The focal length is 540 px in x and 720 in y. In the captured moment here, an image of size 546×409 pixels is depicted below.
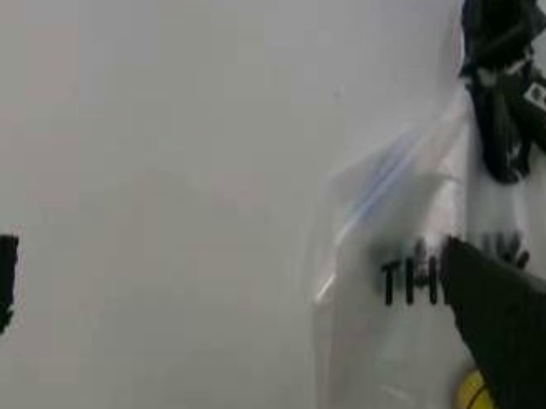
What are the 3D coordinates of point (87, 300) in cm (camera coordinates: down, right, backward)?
(5.9, -15.4, -42.7)

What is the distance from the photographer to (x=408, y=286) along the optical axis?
1.515 feet

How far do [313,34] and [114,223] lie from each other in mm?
202

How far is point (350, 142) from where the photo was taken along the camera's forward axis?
470mm

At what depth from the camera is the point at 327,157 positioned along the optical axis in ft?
1.53

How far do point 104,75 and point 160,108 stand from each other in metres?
0.05

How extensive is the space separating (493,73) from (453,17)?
0.159ft

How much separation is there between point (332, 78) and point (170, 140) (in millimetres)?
139

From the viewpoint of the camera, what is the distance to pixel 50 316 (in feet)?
1.38

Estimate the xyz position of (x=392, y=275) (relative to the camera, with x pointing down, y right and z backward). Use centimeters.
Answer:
(4.5, 9.6, -46.3)

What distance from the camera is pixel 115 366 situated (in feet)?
1.42

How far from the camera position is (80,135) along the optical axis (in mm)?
423

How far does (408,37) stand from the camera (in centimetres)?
47.8

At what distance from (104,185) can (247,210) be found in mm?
120

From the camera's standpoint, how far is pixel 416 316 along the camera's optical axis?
1.509 feet

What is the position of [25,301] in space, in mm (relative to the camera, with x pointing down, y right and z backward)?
(60, -204, -415)

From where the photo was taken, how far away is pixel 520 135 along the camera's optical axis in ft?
1.56

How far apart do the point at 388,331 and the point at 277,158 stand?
5.57 inches
